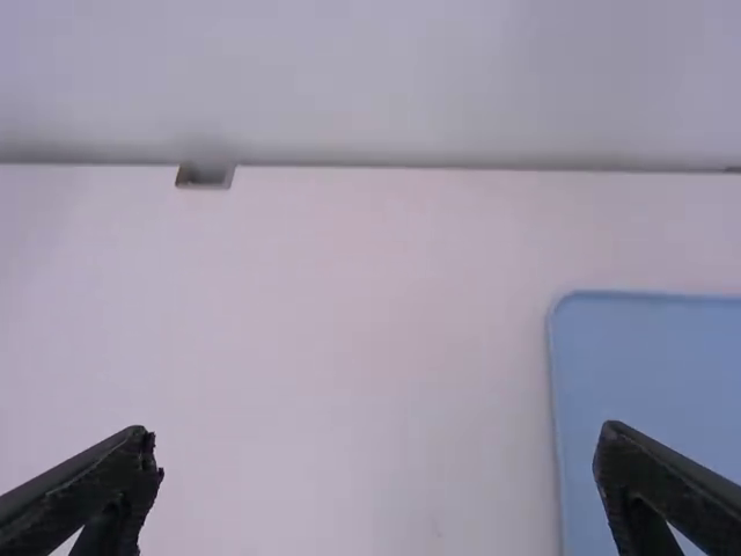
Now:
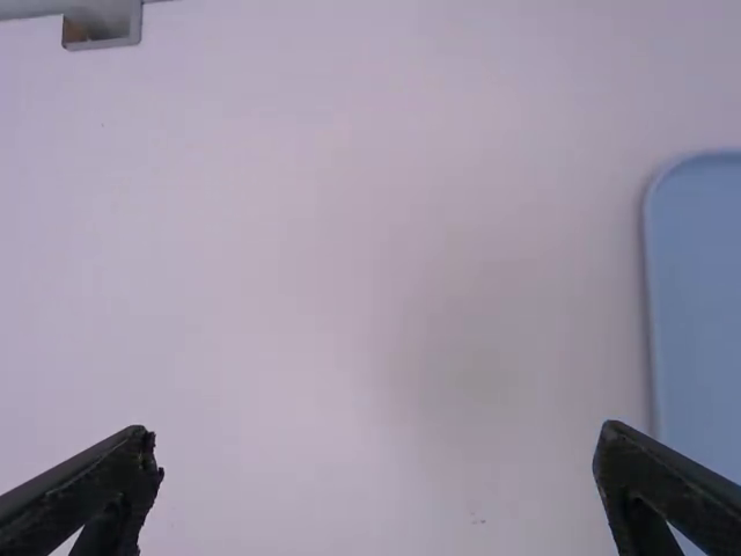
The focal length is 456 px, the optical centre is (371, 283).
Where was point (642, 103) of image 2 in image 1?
[546, 260]
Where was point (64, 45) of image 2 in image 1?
[176, 185]
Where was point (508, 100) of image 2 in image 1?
[466, 250]
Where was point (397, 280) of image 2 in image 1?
[388, 357]
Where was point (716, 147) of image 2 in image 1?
[590, 290]
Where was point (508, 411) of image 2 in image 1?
[459, 452]
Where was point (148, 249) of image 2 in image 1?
[213, 321]
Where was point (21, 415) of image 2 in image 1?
[88, 437]
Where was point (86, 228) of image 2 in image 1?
[168, 303]
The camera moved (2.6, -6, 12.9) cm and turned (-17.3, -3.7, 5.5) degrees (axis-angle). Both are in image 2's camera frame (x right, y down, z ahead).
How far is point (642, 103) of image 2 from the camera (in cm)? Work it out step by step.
Same point in image 1: (546, 260)
Lens distortion: small
With the camera's turn undone = (546, 260) rotated by (17.3, 3.7, -5.5) degrees = (584, 92)
Parallax in x = 584 - 642 = -58 px
Pixels from centre = 584 - 371 = 213 px
Depth = (focal length × move right - pixels from centre × move ahead) / parallax = (456 × 2.6 - 213 × 12.9) / (-58) = (1185.6 - 2747.7) / (-58) = -1562.1 / (-58) = 26.9 cm
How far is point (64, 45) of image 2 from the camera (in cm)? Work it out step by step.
Same point in image 1: (176, 185)
Lens distortion: small
With the camera's turn undone = (176, 185) rotated by (17.3, 3.7, -5.5) degrees = (174, 52)
Parallax in x = 174 - 64 = 110 px
Pixels from centre = 174 - 371 = -197 px
Depth = (focal length × move right - pixels from centre × move ahead) / parallax = (456 × 2.6 - (-197) × 12.9) / 110 = (1185.6 - (-2541.3)) / 110 = 3726.9 / 110 = 33.9 cm
